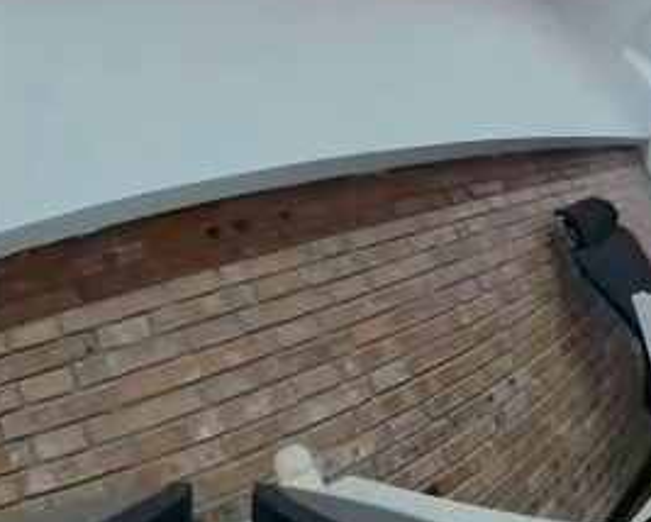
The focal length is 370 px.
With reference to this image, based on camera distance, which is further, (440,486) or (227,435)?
(440,486)

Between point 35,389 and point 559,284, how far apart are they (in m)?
1.599

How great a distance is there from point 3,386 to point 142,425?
0.299m

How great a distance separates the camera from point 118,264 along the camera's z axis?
0.712m

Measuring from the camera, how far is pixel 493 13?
1.919m

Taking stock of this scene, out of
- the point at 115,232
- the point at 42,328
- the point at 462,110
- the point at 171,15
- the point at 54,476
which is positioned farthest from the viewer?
the point at 462,110

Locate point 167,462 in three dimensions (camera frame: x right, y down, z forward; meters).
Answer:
(-0.287, 0.386, 0.591)

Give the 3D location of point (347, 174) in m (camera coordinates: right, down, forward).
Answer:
(0.062, -0.232, 1.011)

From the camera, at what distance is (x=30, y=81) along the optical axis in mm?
661

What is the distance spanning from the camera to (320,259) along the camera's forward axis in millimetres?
921

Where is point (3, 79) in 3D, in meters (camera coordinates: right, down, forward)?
(-0.734, -0.477, 0.635)

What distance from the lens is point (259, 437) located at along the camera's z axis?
0.686 meters

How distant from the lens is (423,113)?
3.691ft

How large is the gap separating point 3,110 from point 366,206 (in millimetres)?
949

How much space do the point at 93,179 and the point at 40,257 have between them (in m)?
0.224

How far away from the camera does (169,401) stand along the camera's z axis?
642mm

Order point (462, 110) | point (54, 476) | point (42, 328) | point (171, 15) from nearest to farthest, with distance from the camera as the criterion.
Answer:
point (54, 476) → point (42, 328) → point (171, 15) → point (462, 110)

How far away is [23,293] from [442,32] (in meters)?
1.756

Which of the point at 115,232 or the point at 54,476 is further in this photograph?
the point at 115,232

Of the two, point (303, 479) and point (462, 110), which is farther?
point (462, 110)

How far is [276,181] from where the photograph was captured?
2.871 ft

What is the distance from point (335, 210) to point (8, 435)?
93.0 cm

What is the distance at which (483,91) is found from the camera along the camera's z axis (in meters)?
1.371
